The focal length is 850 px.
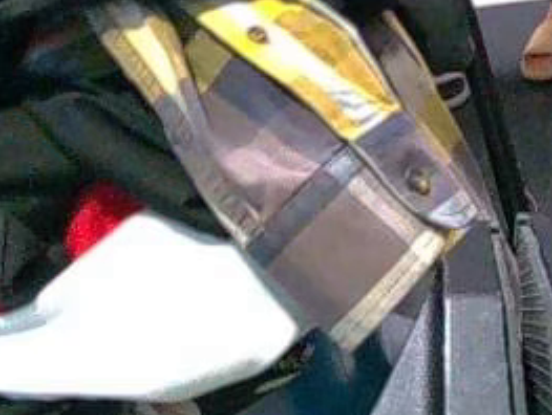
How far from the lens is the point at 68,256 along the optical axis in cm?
33.4

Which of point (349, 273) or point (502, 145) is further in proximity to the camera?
point (502, 145)

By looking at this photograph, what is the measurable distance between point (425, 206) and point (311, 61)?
0.243 feet

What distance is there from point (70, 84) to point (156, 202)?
0.064 metres

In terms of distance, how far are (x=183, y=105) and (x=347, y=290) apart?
9.2cm

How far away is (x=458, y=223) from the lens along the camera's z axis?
0.323 meters

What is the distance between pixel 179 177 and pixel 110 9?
0.236ft

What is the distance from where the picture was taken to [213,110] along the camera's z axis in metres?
0.326

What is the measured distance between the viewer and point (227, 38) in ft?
1.118

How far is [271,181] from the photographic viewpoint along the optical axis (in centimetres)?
31.0

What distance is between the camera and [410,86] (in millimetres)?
404

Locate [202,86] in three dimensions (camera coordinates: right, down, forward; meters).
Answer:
(-0.027, -0.047, 0.334)

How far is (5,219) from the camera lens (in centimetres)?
30.7

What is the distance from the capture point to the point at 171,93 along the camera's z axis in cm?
32.6

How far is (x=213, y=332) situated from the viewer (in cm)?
31.4

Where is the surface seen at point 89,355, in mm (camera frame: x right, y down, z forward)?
(-61, 49, 303)

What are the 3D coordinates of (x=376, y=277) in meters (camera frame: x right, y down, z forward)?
(0.036, 0.025, 0.304)

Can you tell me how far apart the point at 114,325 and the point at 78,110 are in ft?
0.274

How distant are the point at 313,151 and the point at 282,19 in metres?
0.068
